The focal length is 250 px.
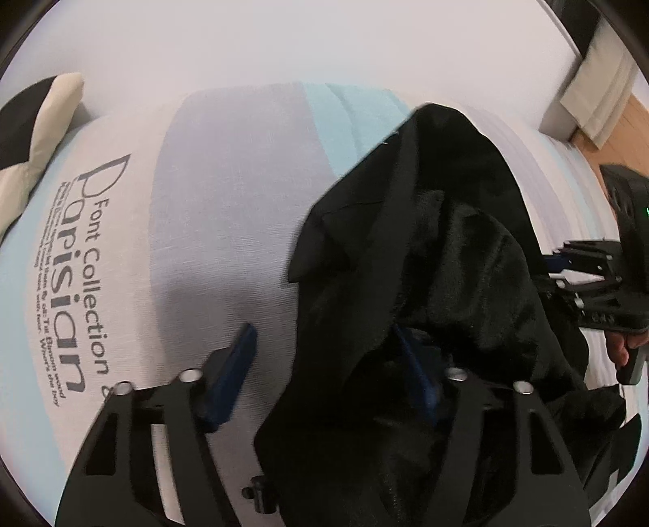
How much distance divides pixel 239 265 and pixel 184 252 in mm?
37

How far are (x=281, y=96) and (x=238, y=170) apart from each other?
0.134 meters

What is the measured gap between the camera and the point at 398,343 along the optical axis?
98 millimetres

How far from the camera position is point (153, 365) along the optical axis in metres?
0.107

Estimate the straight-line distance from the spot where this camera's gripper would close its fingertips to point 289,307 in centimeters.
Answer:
2.3

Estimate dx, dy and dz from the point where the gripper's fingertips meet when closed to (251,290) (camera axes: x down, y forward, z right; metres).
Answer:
(-0.019, 0.008, -0.041)

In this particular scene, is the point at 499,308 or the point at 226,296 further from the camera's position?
the point at 226,296

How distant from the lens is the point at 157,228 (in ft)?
0.452

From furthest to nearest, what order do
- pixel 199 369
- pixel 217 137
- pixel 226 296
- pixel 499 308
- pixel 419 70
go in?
pixel 419 70
pixel 217 137
pixel 226 296
pixel 499 308
pixel 199 369

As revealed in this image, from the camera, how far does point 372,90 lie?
0.925ft

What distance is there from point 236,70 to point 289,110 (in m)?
0.116

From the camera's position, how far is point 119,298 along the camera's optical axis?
0.114 meters

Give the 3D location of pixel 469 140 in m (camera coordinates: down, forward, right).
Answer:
(-0.062, 0.097, 0.074)

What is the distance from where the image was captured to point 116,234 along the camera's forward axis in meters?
0.127

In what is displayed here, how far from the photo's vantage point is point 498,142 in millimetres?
310

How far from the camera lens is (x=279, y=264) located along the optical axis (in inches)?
5.87

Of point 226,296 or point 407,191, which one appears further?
point 226,296

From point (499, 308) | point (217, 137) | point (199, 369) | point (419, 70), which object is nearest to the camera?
point (199, 369)

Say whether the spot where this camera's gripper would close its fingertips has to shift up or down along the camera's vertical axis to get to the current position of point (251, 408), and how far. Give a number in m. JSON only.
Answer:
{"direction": "down", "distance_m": 0.041}

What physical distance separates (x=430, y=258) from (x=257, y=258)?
99 mm

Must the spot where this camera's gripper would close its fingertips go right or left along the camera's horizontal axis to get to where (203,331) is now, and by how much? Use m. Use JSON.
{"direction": "left", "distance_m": 0.066}

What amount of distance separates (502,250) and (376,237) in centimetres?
8.8

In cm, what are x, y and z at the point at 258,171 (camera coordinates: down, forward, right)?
(-7.1, 17.5, -4.9)

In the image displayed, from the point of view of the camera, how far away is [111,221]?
12.9 cm

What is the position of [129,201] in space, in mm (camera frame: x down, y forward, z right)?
(-47, 138, -143)

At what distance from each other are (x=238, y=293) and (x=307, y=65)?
313mm

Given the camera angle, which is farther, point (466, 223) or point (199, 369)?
point (466, 223)
